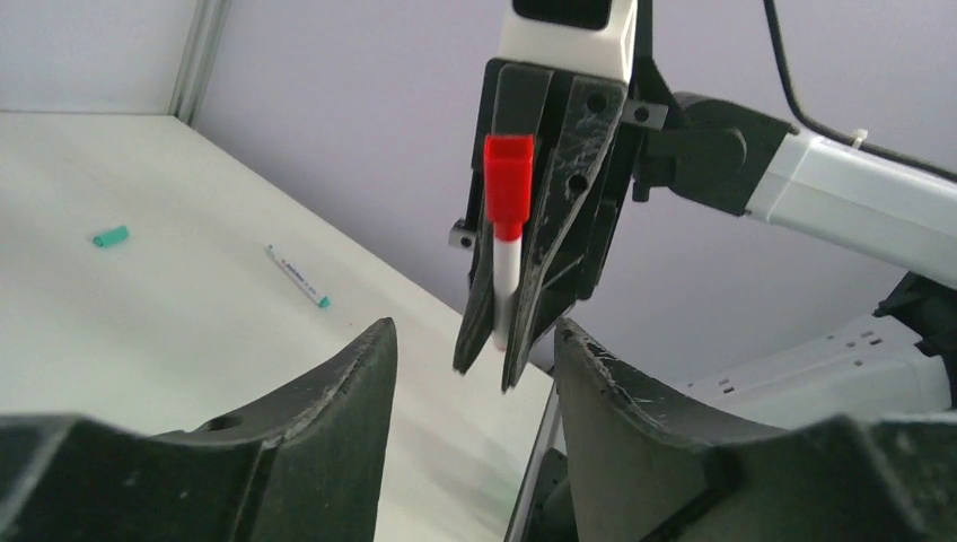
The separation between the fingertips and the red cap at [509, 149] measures five centimetres.
